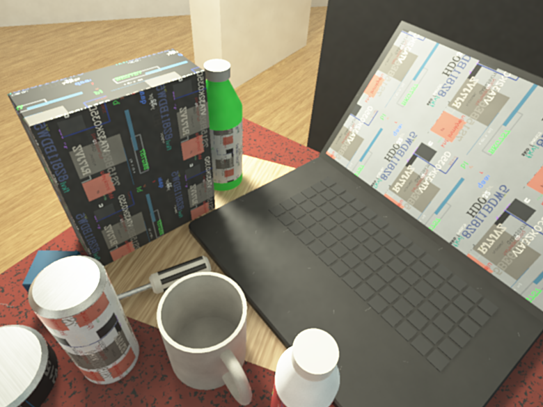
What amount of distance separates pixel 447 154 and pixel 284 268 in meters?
0.247

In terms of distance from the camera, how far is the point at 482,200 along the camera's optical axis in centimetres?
45.1

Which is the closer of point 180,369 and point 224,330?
point 180,369

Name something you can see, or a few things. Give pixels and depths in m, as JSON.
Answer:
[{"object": "screwdriver", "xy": [170, 276], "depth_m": 0.413}, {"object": "mug", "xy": [205, 325], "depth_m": 0.396}, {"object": "bottle", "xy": [224, 125], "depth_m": 0.465}, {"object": "box", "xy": [124, 149], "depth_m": 0.369}]

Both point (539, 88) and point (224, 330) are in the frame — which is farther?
point (539, 88)

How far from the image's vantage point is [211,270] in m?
0.448

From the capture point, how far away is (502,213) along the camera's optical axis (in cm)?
43.8

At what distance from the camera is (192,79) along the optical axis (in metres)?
0.373

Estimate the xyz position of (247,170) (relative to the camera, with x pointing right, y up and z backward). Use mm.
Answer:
(-36, 49, -575)

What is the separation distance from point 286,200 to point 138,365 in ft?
0.870

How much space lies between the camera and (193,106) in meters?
0.392

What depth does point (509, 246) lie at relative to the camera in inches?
17.02

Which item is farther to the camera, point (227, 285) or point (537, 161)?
point (537, 161)

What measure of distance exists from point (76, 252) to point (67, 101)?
0.538 ft

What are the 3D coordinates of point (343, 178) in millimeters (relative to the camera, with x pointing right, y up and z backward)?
(104, 36, -556)

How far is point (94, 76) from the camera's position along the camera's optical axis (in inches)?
14.07

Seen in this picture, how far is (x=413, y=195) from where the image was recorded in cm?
50.0

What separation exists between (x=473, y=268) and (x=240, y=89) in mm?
1934
